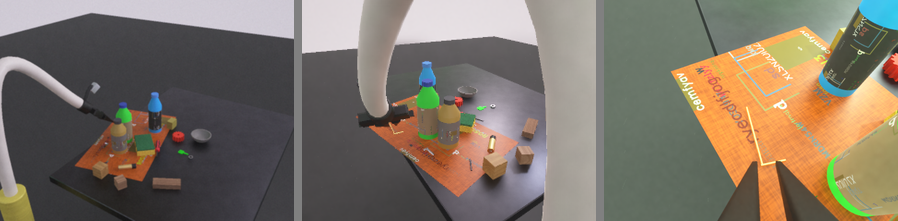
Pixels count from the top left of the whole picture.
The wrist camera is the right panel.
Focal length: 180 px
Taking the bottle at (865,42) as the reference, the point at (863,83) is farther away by 0.090m.
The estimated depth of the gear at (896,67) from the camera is 0.289m.
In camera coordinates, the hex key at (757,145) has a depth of 0.207m.
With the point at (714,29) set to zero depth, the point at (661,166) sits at 0.486m.
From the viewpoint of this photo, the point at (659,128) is 0.915m away.
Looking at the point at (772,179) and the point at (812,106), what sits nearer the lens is the point at (772,179).
